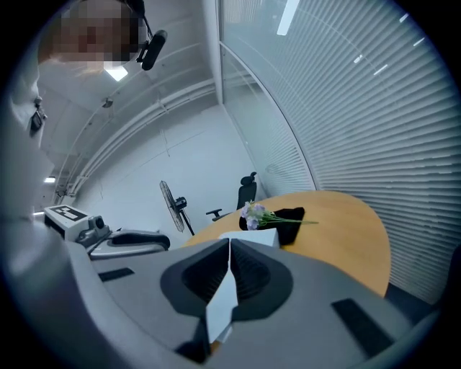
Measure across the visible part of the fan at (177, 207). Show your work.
True size: about 25.0 cm
Edge pixels: (169, 211), (186, 205)
Size in pixels = sqrt((186 - 169)^2 + (211 - 205)^2) = 18 px
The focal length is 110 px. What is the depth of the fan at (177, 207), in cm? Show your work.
Distance = focal length * true size / size in pixels = 110 * 25.0 / 18 = 152.8 cm
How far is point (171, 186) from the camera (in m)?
1.899
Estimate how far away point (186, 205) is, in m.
1.481
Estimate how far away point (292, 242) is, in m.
0.297
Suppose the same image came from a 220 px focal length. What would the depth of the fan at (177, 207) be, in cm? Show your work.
Distance = focal length * true size / size in pixels = 220 * 25.0 / 18 = 305.6 cm
